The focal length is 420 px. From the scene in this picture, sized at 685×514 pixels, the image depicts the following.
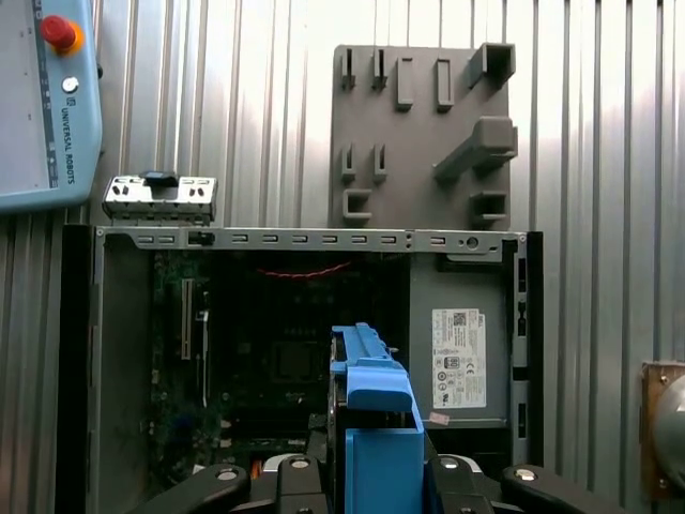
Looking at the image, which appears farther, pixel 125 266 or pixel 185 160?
pixel 185 160

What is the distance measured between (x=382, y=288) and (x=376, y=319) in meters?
0.04

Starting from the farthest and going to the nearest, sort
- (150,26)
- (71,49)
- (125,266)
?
1. (150,26)
2. (71,49)
3. (125,266)

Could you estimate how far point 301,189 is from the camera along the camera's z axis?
489 millimetres

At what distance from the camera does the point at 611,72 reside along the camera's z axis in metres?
0.52

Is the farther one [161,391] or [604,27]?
[604,27]

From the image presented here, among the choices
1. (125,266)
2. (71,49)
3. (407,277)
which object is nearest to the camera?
(407,277)

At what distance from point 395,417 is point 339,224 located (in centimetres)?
37.9

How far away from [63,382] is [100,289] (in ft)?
0.23

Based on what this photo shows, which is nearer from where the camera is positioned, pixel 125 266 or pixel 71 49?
pixel 125 266

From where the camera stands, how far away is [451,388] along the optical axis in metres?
0.33

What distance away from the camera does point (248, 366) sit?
459 millimetres

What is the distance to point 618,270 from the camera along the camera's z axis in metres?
0.51

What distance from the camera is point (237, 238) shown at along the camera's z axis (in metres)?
0.31

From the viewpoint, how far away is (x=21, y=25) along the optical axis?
44.5 centimetres

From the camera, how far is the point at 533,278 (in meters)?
0.33

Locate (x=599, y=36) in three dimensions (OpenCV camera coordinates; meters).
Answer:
(0.318, -0.279, 0.517)

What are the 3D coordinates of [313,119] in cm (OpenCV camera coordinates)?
(-3.5, -16.7, 49.3)

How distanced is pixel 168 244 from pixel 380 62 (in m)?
0.32

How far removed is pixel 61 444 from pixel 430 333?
282 millimetres

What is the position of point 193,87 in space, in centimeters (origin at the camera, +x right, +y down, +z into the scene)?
(-17.3, -20.3, 48.7)

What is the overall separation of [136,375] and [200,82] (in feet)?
1.09

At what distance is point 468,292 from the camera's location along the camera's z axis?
1.096 feet
